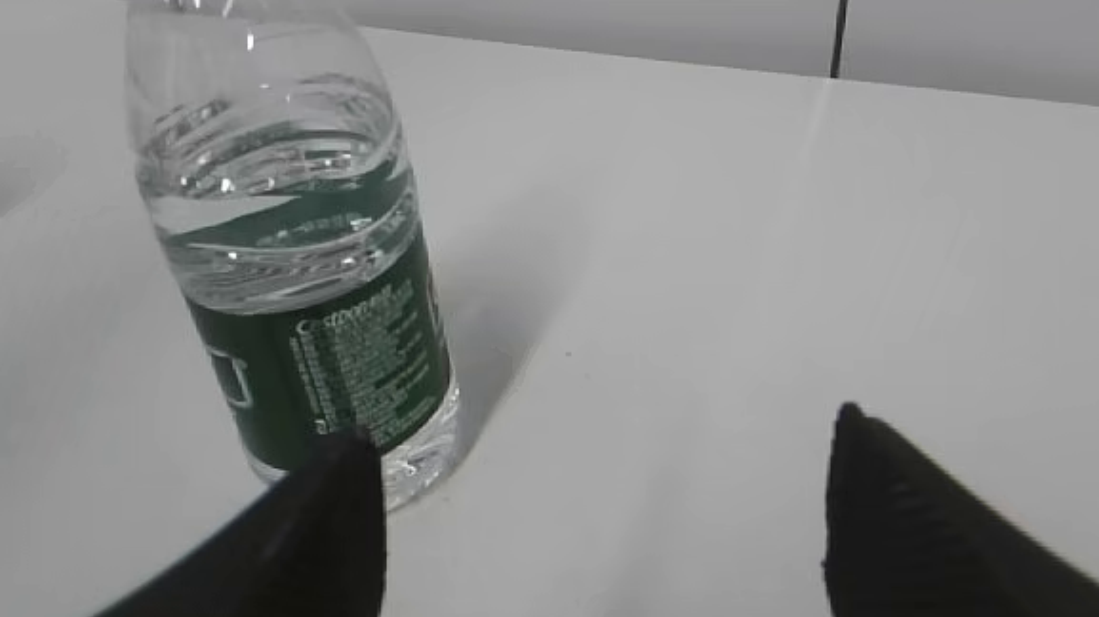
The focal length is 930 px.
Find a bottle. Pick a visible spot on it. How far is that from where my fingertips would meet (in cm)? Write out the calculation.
Where the fingertips would meet: pixel (604, 473), depth ~ 12.1 cm
Bottle: pixel (296, 219), depth ~ 20.0 cm
Ahead = object depth - fingertip depth = 20.0 - 12.1 = 7.9 cm
Right of the fingertips ~ -6.6 cm
Down from the fingertips ~ -3.8 cm
Total distance = sqrt(ahead**2 + right**2 + down**2) = sqrt(7.9**2 + (-6.6)**2 + (-3.8)**2) = 11.0 cm
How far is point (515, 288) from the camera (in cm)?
34.1
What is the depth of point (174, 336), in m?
0.331
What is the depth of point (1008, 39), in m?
0.455
